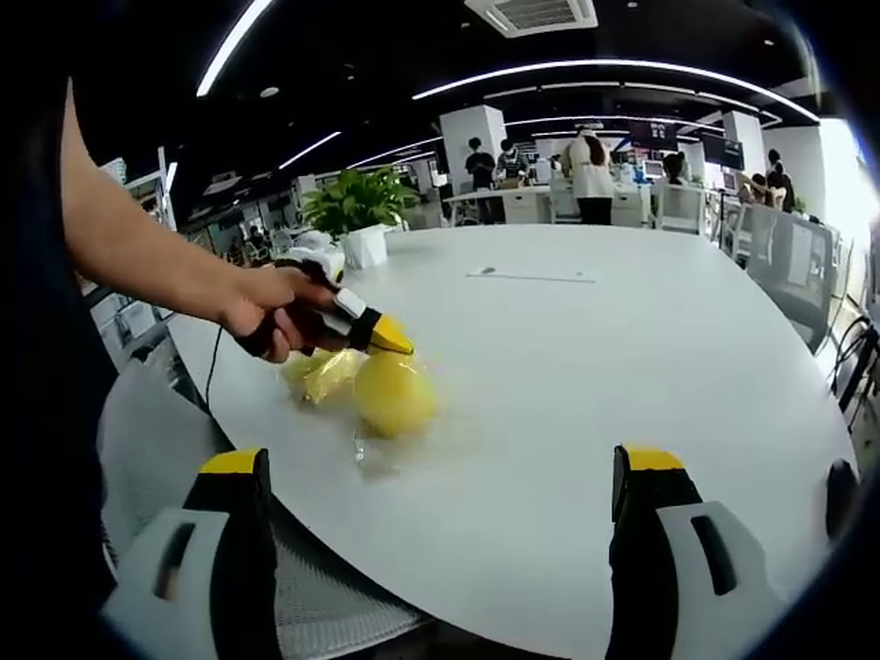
Operator: so where's the potted plant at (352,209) relative to the camera? x, y, z please, in cm, axes x forward, y left, z up.
Robot: (77.3, 26.2, 33.5)
